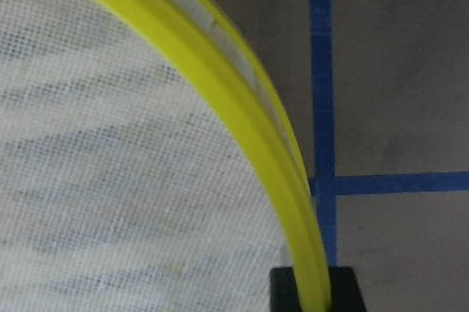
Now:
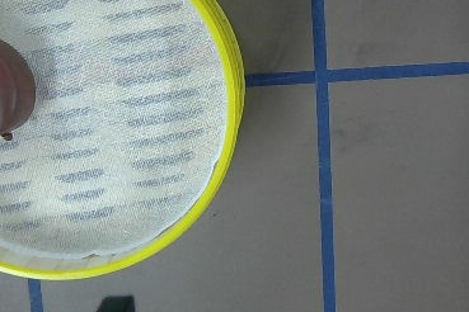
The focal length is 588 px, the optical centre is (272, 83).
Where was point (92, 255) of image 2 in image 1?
out of view
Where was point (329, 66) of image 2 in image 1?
[339, 171]
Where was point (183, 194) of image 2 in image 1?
out of view
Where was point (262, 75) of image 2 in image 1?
hidden
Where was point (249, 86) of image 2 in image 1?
hidden
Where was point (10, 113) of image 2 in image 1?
out of view
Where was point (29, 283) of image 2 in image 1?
out of view
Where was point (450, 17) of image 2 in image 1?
out of view
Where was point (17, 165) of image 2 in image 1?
out of view
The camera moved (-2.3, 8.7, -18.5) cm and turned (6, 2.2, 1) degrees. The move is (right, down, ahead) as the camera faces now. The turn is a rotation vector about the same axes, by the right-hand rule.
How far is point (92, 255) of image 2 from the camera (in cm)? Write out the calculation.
In image 1: out of view, so can't triangulate
Depth by eye: about 38.8 cm
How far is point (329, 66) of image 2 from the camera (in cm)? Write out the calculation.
In image 1: (339, 171)
Lens distortion: small
Without the rotation = (339, 171) rotated by (-6, -2.2, -1) degrees = (319, 234)
Shift in y = 234 - 66 = 168 px
Pixels from centre = 234 - 83 = 151 px
Depth = (focal length * move down - pixels from centre * move ahead) / shift = (588 * 8.7 - 151 * (-18.5)) / 168 = (5115.6 - (-2793.5)) / 168 = 7909.1 / 168 = 47.1 cm
